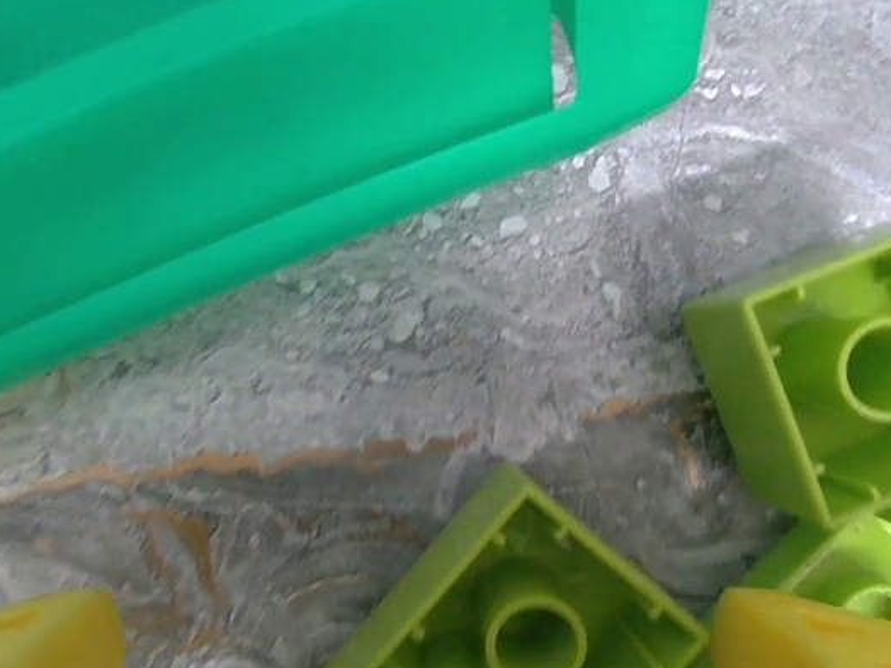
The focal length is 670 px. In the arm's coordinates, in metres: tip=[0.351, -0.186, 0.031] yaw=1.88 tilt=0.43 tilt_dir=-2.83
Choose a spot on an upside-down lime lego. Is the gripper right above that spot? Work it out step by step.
Upside-down lime lego: at (500, 667)
Spot straight below the gripper: (415, 627)
Gap right in the picture ≈ 0.011 m
Gap up in the picture ≈ -0.002 m
Picture right, in the arm's axes = (cos(yaw), sin(yaw)) = (cos(1.88), sin(1.88)) = (-0.304, 0.953)
Picture up, in the arm's axes = (-sin(yaw), cos(yaw)) = (-0.953, -0.304)
Move = gap right × picture right + gap up × picture up = 0.011 × (-0.304, 0.953) + (-0.002) × (-0.953, -0.304) = (-0.001, 0.011) m
New position = tip + move = (0.351, -0.186) + (-0.001, 0.011) = (0.350, -0.175) m
Distance to move = √((-0.001)² + 0.011²) = 0.011 m
Lined up (within 0.02 m)? 0.011 < 0.02, so yes
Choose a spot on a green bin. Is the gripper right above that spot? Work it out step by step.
Green bin: at (194, 138)
Spot straight below the gripper: (415, 627)
Gap right in the picture ≈ -0.020 m
Gap up in the picture ≈ 0.058 m
Picture right, in the arm's axes = (cos(yaw), sin(yaw)) = (cos(1.88), sin(1.88)) = (-0.304, 0.953)
Picture up, in the arm's axes = (-sin(yaw), cos(yaw)) = (-0.953, -0.304)
Move = gap right × picture right + gap up × picture up = -0.020 × (-0.304, 0.953) + 0.058 × (-0.953, -0.304) = (-0.049, -0.037) m
New position = tip + move = (0.351, -0.186) + (-0.049, -0.037) = (0.302, -0.223) m
Distance to move = √((-0.049)² + (-0.037)²) = 0.061 m
Lined up (within 0.02 m)? 0.061 ≥ 0.02, so no
